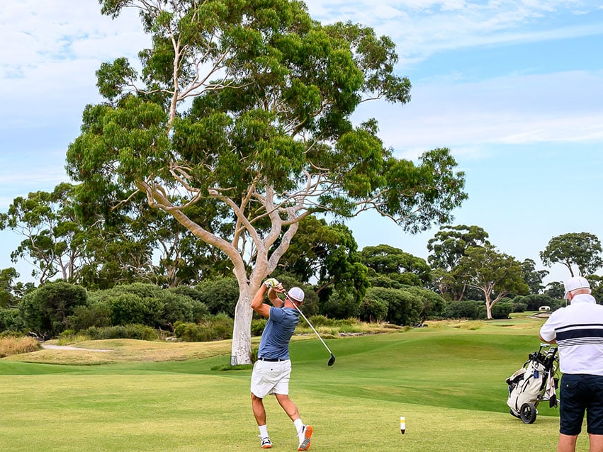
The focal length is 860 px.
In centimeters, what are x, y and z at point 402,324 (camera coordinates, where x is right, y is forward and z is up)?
(872, 7398, -856)

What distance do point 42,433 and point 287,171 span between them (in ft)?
65.3

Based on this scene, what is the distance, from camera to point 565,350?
8.15 metres

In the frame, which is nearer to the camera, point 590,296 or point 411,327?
point 590,296

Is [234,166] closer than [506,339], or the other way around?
[234,166]

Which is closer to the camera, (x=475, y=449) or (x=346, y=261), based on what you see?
(x=475, y=449)

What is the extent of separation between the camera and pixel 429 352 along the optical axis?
40.7m

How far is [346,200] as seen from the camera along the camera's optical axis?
3572 cm

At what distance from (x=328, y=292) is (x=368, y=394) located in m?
43.1

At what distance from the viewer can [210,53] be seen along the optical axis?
3648 centimetres

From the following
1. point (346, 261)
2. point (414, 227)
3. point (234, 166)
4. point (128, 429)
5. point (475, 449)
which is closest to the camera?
point (475, 449)

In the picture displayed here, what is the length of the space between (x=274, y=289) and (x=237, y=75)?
26.1 metres

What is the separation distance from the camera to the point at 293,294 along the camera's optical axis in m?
11.2

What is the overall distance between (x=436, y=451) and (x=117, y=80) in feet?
96.8

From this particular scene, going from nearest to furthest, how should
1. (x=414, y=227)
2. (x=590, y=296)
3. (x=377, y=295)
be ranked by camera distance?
(x=590, y=296)
(x=414, y=227)
(x=377, y=295)

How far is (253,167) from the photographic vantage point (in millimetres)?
33457

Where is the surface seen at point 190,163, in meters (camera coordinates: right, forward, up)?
(-4.56, 35.32, 2.57)

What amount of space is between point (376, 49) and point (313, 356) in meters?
15.2

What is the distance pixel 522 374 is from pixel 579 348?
632 centimetres

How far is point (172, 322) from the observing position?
2491 inches

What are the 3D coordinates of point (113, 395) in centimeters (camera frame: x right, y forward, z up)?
(-420, 1931, -380)

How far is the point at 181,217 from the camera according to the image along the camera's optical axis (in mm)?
35130

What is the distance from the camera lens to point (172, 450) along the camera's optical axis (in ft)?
37.7
